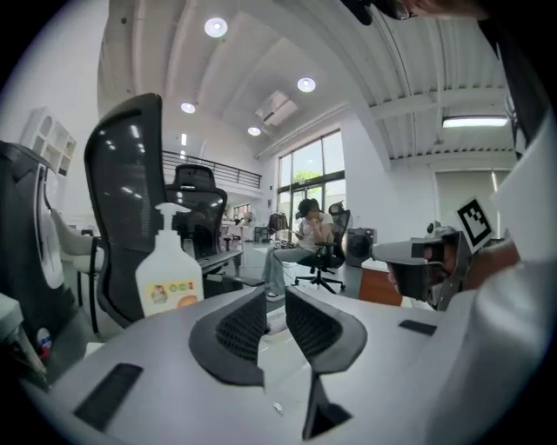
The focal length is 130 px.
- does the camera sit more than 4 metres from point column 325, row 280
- No
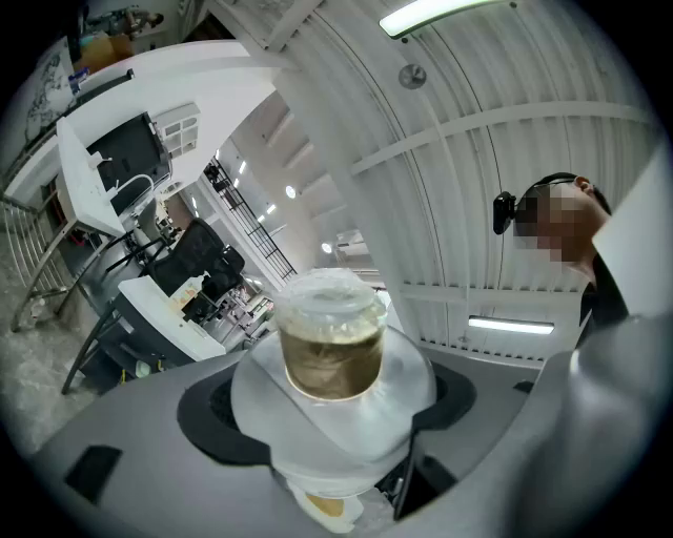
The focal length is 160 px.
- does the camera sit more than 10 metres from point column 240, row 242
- No
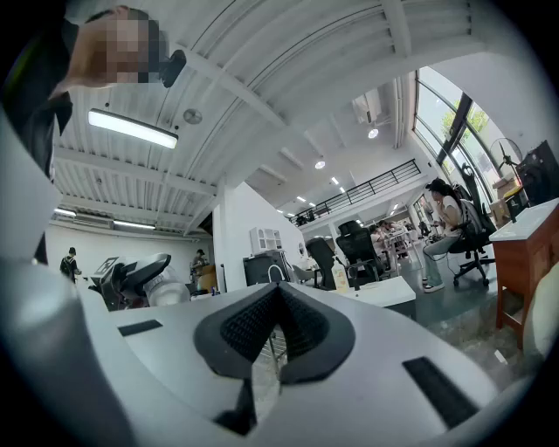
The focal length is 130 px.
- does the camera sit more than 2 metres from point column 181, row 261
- Yes
